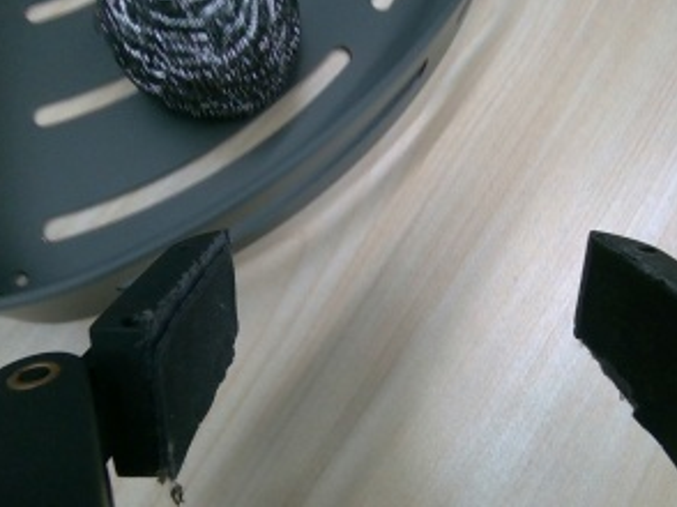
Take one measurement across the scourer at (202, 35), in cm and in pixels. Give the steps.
True span: about 5.5 cm
Edges: (107, 35), (298, 35)
Span in the image = 298 - 107 = 191 px
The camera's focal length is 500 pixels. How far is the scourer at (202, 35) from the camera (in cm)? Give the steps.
Depth = focal length * true span / span in the image = 500 * 5.5 / 191 = 14.4 cm
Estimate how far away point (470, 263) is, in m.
0.166
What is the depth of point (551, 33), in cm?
19.0
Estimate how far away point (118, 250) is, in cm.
15.9
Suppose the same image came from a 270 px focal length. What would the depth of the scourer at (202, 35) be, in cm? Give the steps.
Depth = focal length * true span / span in the image = 270 * 5.5 / 191 = 7.8 cm
